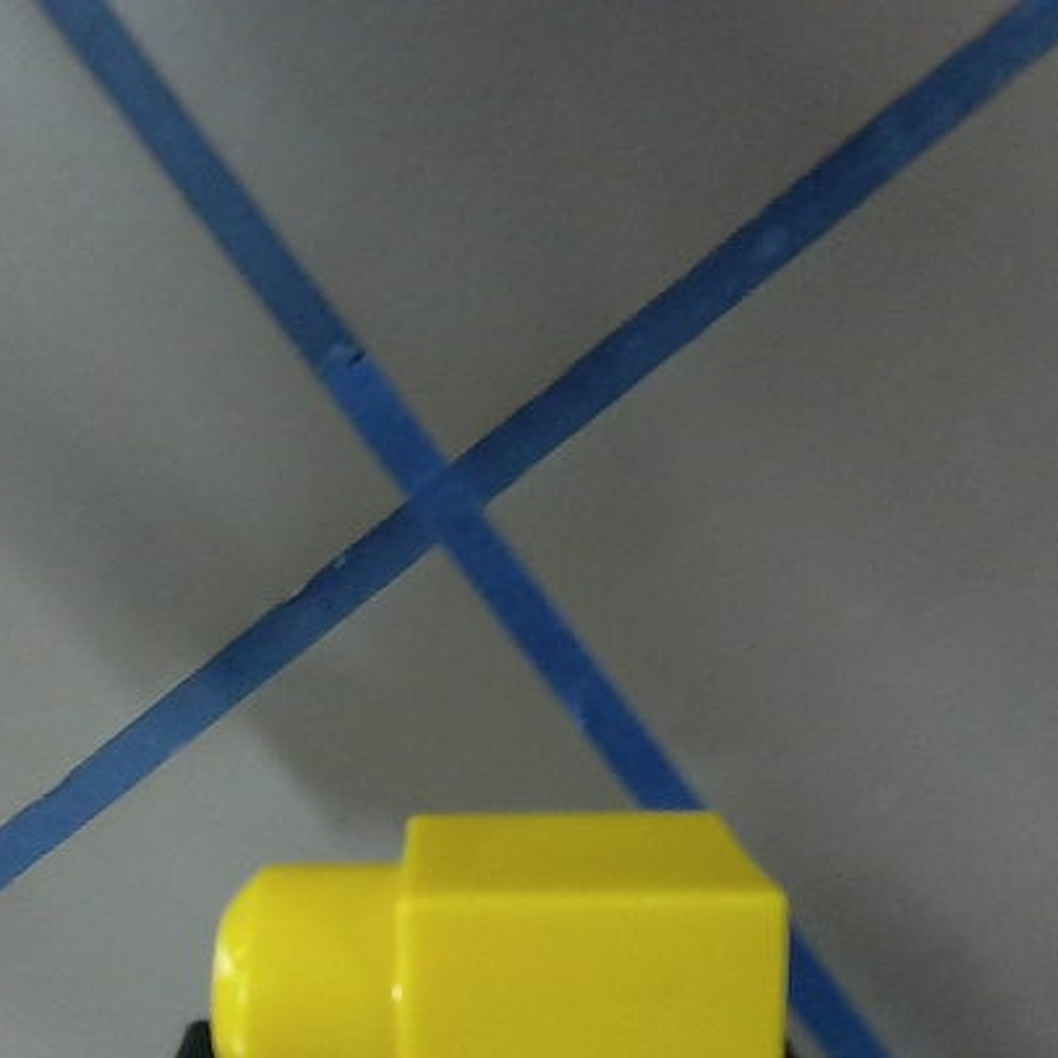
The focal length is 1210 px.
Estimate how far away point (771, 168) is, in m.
0.214
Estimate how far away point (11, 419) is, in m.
0.230
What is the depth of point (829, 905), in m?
0.234
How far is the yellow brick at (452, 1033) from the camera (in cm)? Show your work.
Actual size ~ 6.3 cm
Opposite edges: (212, 1033), (785, 1033)
Size in the image = 785 - 212 = 573 px
Distance = focal length * actual size / size in the image = 1210 * 6.3 / 573 = 13.3 cm
